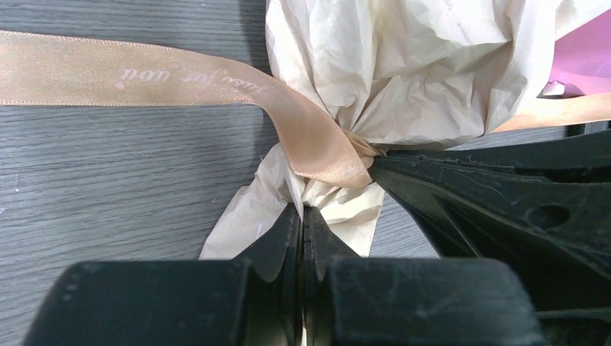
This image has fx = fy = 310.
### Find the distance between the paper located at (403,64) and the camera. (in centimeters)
12.2 cm

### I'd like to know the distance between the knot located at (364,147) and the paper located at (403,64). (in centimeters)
3.7 cm

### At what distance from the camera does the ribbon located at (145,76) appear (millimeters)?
132 mm

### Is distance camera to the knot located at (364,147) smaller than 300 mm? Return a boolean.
true

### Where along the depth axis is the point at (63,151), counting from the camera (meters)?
0.126 m

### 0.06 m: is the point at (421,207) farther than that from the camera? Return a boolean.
true

